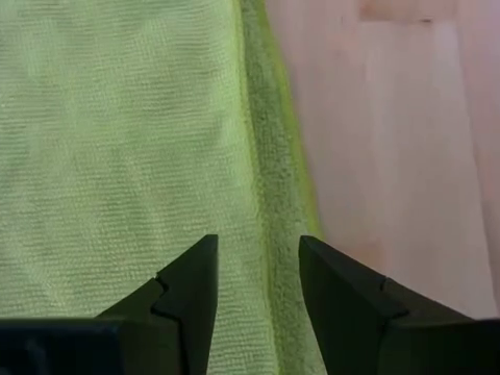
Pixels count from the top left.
What translation of the gripper, in its own frame, lands the fingertips on the green towel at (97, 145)? No need to be exact.
left: 6 cm, up: 3 cm, forward: 3 cm
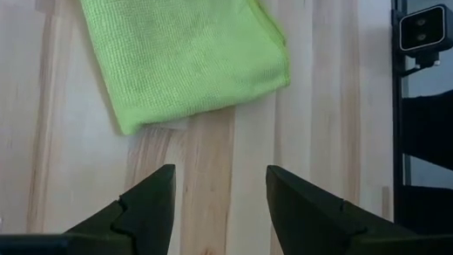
What translation of the gripper, in its own frame, lands the fingertips on the green towel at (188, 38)? No need to be exact.
left: 2 cm, up: 5 cm, forward: 12 cm
